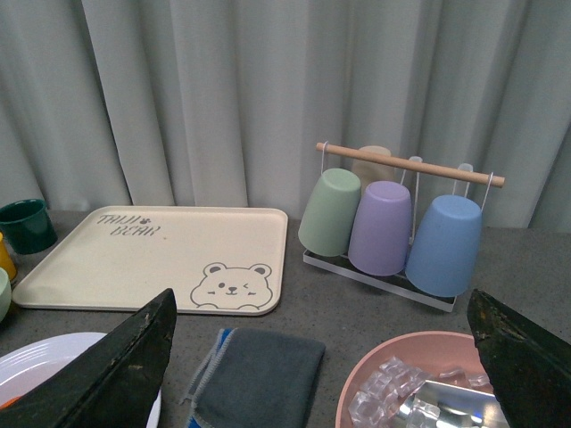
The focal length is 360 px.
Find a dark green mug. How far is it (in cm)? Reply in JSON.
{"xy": [27, 226], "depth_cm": 58.2}
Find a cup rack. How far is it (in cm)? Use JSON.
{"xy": [395, 284], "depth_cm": 50.0}
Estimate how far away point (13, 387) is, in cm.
37.5
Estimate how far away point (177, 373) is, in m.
0.399
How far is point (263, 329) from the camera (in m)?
0.454
